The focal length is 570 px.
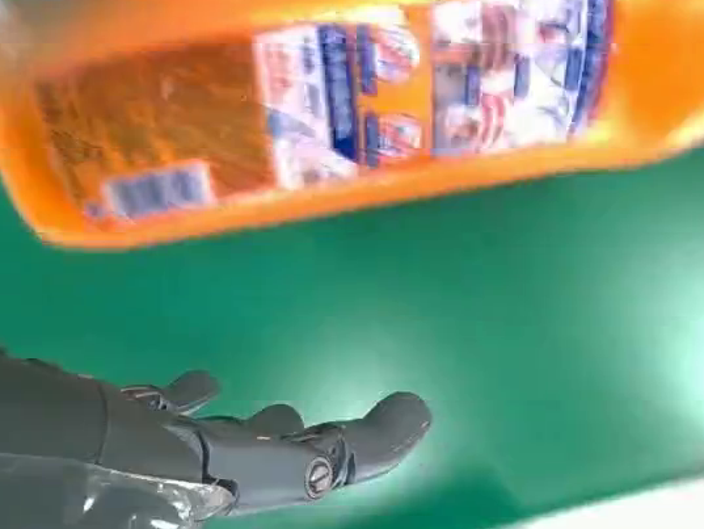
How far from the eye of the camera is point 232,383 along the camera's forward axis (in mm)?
329

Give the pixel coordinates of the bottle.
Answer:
[317,105]

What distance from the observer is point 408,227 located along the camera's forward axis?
26.9cm

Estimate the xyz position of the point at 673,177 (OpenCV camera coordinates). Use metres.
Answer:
(0.145, -0.039, 0.277)

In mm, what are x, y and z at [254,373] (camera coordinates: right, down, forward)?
(-57, 64, 326)

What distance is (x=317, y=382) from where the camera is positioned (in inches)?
13.44

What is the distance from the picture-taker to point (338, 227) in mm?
262

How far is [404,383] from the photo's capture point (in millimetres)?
358

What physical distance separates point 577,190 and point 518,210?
27 mm

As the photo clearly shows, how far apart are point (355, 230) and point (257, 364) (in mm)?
107

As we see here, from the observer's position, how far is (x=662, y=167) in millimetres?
272

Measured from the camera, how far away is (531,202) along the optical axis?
272mm

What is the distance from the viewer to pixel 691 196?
0.287 m
